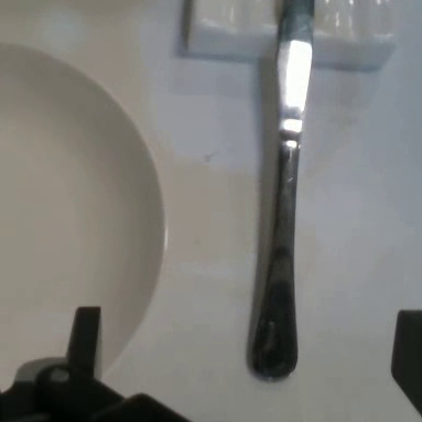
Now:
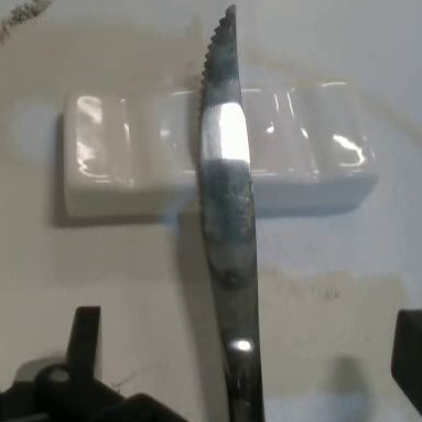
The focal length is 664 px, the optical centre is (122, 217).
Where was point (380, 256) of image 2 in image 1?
[390, 102]
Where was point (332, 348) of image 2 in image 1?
[346, 153]
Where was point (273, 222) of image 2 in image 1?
[323, 72]
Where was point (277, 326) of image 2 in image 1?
[313, 135]
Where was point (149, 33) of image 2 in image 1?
out of view
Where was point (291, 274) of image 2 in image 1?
[328, 105]
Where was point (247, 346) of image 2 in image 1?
[292, 141]
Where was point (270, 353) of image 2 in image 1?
[306, 150]
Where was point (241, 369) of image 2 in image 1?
[286, 153]
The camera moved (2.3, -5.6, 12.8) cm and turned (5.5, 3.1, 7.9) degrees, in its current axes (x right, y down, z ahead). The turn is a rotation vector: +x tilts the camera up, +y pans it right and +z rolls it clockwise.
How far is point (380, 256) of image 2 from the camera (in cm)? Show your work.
Same point in image 1: (390, 102)
Lens distortion: small
Corrected for the turn = (390, 102) rotated by (-5.5, -3.1, -7.9) degrees = (332, 136)
Disparity in y = 136 - 256 = -120 px
Pixels from centre = 136 - 217 = -81 px
Depth = (focal length × move down - pixels from centre × move ahead) / disparity = (664 × (-5.6) - (-81) × 12.8) / (-120) = (-3718.4 - (-1036.8)) / (-120) = -2681.6 / (-120) = 22.3 cm
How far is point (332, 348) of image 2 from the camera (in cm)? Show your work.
Same point in image 1: (346, 153)
Lens distortion: small
Corrected for the turn = (346, 153) rotated by (-5.5, -3.1, -7.9) degrees = (299, 190)
Disparity in y = 190 - 348 = -158 px
Pixels from centre = 190 - 217 = -27 px
Depth = (focal length × move down - pixels from centre × move ahead) / disparity = (664 × (-5.6) - (-27) × 12.8) / (-158) = (-3718.4 - (-345.6)) / (-158) = -3372.8 / (-158) = 21.3 cm
